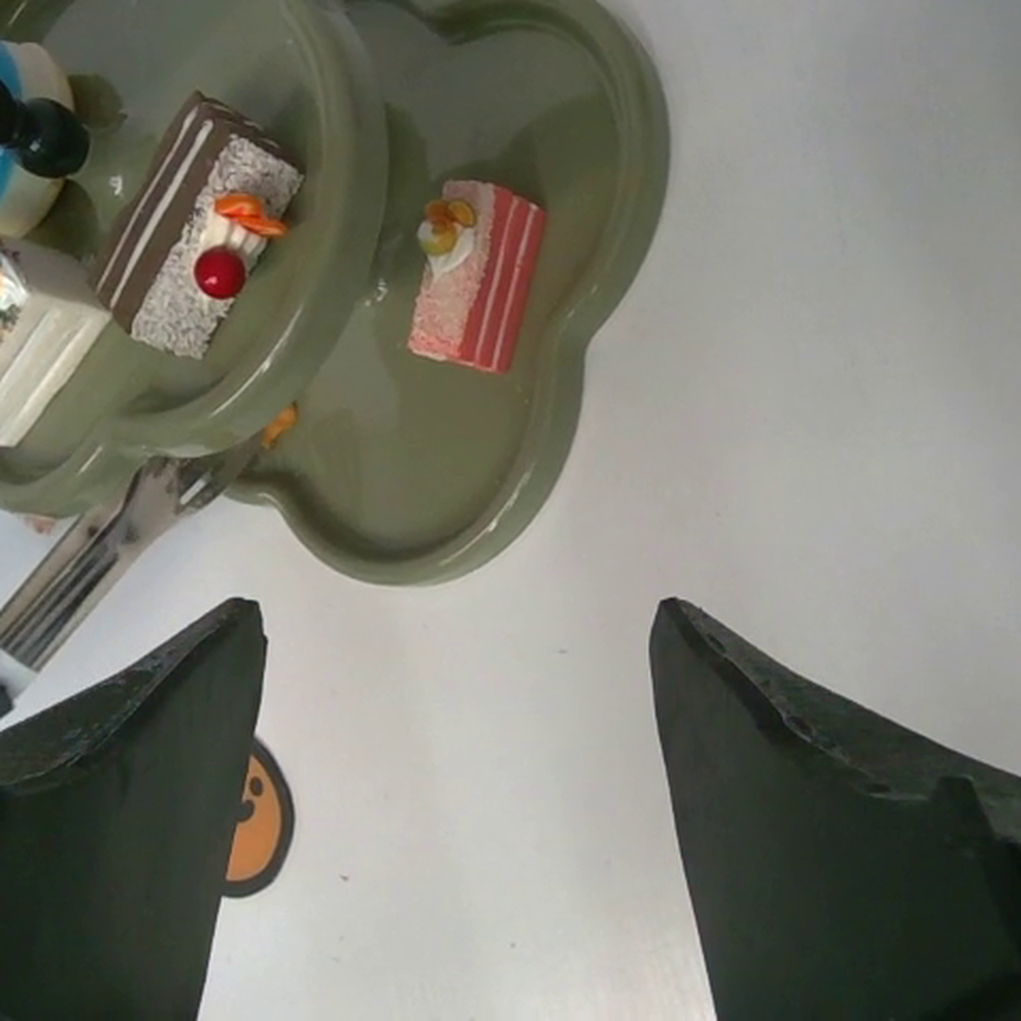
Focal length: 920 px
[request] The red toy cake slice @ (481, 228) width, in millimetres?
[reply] 39 millimetres
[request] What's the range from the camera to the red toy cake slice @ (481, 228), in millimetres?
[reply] 331 millimetres
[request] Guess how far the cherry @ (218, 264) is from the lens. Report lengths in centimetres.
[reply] 23.7 centimetres
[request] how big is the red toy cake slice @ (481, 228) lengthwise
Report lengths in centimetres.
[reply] 6.4 centimetres
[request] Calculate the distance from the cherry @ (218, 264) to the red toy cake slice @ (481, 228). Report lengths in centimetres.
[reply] 12.3 centimetres
